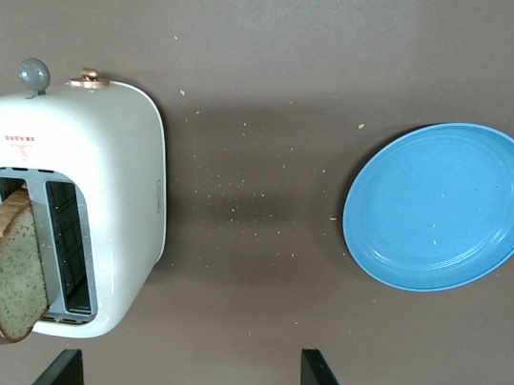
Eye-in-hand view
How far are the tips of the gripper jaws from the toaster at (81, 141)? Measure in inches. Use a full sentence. Measured from the fingertips, the toaster at (81, 141) is 7.2 inches away.
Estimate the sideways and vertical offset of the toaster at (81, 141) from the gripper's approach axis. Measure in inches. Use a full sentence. Aligning the claw with the toaster at (81, 141) in the end effector's frame takes 3.5 inches to the left and 4.3 inches up.
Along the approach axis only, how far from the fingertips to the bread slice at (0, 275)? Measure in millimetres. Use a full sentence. Along the tool axis, the bread slice at (0, 275) sits beyond the tool tip by 102 millimetres.
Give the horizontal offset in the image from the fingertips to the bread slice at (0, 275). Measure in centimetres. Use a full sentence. The sideways correction needed to align the end effector with the bread slice at (0, 275) is 14.6 centimetres to the left.
